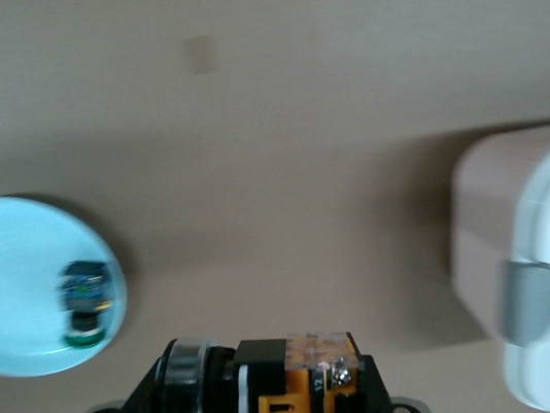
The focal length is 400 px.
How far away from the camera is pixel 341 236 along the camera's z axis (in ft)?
1.34

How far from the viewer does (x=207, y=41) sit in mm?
346

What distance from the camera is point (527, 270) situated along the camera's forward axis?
0.26 m

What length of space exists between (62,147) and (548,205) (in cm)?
38.4

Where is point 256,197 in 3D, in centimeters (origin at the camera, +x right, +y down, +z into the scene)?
(-1.7, -0.9, 39.0)

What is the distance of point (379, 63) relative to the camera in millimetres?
364

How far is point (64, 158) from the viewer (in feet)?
1.19

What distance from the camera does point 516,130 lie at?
393 mm

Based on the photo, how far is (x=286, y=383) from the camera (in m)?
0.12

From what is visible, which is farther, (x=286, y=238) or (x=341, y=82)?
(x=286, y=238)

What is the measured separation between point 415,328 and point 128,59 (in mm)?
406

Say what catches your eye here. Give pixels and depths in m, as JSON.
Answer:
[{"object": "orange switch", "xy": [288, 391], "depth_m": 0.122}]

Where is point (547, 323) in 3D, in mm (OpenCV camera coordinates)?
(197, 85, 274)

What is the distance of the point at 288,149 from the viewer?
0.38m

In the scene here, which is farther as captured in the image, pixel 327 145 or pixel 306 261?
pixel 306 261

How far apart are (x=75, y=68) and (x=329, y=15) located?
0.720ft

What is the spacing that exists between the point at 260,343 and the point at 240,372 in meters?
0.02

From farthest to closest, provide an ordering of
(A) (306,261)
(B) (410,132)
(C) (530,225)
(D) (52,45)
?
(A) (306,261), (B) (410,132), (D) (52,45), (C) (530,225)
